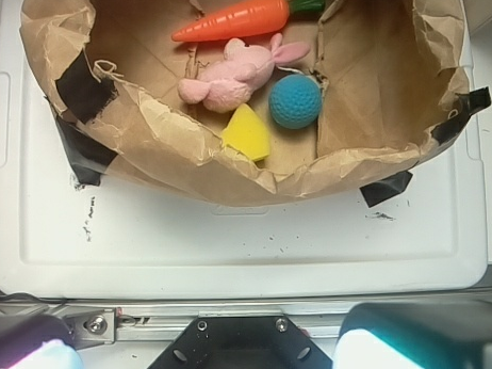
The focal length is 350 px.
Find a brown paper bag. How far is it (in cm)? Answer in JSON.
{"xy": [158, 153], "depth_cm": 17.3}
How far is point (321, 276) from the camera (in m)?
0.277
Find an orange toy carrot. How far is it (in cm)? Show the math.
Position in the image: (233, 18)
Opposite edges: (173, 34), (325, 1)
Apparent span = √((325 - 173)² + (34 - 1)²) = 156 px
True span ≈ 12.7 cm
Distance from the camera = focal length · true span / apparent span = 350 · 12.7 / 156 = 28.5 cm
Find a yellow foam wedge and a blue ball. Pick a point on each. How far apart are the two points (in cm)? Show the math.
Yellow foam wedge: at (245, 132), depth ≈ 26.2 cm
Blue ball: at (294, 101), depth ≈ 25.5 cm
Offset in the image plane ≈ 4.1 cm
Depth offset = 26.2 - 25.5 = 0.7 cm
Distance = √(offset in the image plane² + depth offset²) = √(4.1² + 0.7²) = 4.2 cm
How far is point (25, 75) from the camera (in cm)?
30.1
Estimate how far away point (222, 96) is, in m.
0.257
